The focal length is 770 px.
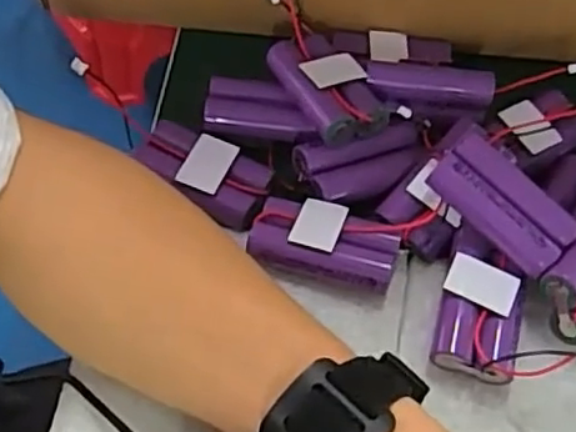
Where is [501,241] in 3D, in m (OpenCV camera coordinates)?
(0.094, 0.011, 0.334)

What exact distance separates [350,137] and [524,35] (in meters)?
0.124

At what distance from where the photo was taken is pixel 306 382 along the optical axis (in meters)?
0.260

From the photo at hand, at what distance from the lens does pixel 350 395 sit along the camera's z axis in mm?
254

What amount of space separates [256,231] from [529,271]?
0.122 metres

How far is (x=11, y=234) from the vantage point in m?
0.311

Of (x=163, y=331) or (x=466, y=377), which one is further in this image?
(x=466, y=377)

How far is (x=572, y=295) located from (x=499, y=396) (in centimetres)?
5.4

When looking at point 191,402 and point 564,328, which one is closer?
point 191,402

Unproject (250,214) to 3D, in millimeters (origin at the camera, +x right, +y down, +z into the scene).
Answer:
(-18, -1, 364)

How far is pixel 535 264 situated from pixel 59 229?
0.199 m

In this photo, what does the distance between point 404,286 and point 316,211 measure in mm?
53

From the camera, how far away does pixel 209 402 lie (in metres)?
0.285

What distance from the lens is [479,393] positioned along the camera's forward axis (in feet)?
1.079

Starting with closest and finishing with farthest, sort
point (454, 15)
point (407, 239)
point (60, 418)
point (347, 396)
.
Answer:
point (347, 396) < point (60, 418) < point (407, 239) < point (454, 15)

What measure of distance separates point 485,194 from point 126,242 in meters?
0.154

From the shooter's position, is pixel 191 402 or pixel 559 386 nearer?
pixel 191 402

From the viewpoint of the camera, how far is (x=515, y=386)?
1.076 feet

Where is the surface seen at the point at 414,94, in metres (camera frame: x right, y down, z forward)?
(0.065, -0.063, 0.394)

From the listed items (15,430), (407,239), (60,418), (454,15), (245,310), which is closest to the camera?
(245,310)

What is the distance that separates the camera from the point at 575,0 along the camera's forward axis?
1.279ft

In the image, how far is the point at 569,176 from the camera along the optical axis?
390mm

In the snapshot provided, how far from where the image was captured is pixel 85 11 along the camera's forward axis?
0.434 metres
